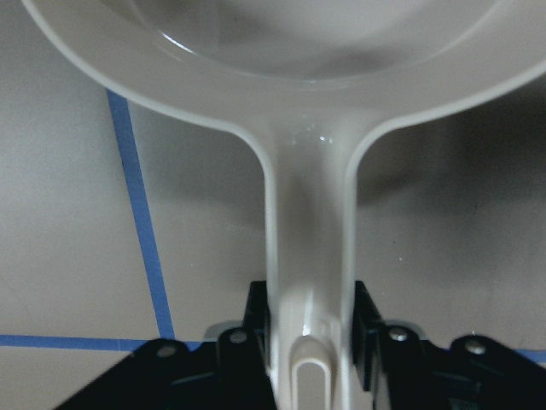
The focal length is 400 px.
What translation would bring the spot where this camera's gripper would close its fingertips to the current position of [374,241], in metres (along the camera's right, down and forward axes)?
(0.038, -0.019, 0.051)

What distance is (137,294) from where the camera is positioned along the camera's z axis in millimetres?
239

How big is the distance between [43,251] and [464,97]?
0.766ft

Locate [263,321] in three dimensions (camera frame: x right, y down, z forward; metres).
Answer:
(-0.005, 0.036, 0.121)

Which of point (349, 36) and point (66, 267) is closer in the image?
point (349, 36)

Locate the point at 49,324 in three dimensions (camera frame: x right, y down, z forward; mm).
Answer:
(-148, 77, 255)

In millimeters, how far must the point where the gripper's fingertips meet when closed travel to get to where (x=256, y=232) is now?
65

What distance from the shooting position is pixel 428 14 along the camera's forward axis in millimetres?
165

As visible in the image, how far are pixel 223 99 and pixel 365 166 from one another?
0.251 ft

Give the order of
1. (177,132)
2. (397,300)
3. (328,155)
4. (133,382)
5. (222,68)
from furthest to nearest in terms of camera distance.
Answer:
1. (397,300)
2. (177,132)
3. (222,68)
4. (328,155)
5. (133,382)

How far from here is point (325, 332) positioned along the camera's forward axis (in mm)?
156

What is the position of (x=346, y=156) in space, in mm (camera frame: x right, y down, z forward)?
(24, -17, 146)

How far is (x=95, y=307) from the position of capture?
0.806 ft

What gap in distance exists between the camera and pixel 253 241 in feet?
0.713

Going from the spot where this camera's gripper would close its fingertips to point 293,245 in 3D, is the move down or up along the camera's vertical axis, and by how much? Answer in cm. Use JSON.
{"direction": "up", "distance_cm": 2.2}

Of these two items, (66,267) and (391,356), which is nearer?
(391,356)

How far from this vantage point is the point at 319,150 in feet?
0.506

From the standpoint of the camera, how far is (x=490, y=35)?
5.97 inches

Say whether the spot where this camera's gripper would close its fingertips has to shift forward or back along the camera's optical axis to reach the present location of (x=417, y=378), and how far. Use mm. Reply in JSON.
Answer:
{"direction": "back", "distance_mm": 76}

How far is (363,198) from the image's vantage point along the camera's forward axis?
0.202 m

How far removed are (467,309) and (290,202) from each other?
131 millimetres

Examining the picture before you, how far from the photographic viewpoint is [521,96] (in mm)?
177

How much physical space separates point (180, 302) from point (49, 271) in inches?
3.21

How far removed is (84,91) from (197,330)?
0.149 meters

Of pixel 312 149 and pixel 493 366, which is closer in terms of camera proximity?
pixel 493 366

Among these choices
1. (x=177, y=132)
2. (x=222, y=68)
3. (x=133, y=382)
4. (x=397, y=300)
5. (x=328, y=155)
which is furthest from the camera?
(x=397, y=300)

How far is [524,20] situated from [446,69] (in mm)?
30
